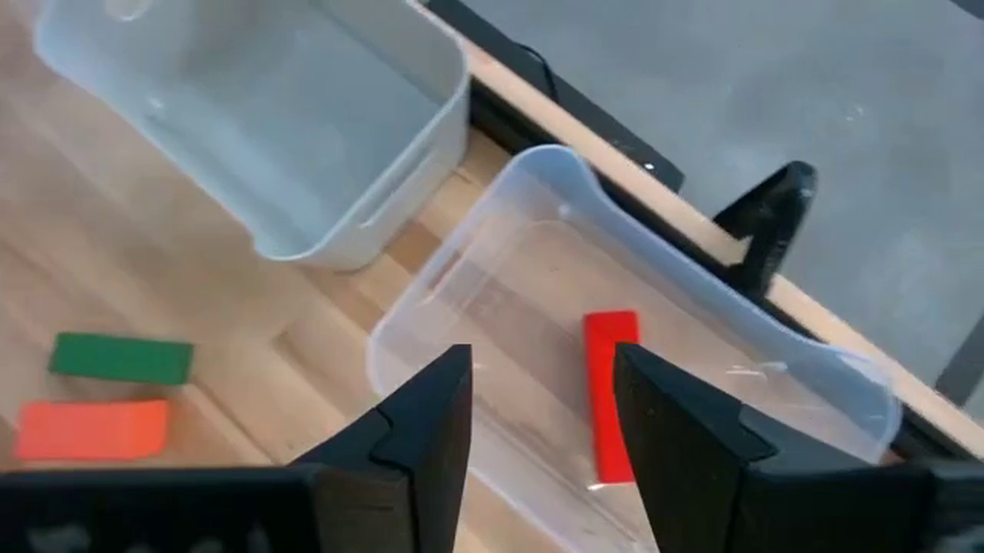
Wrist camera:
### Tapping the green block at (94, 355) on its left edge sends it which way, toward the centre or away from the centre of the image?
Toward the centre.

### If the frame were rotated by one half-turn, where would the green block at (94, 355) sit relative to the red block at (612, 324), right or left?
Right.

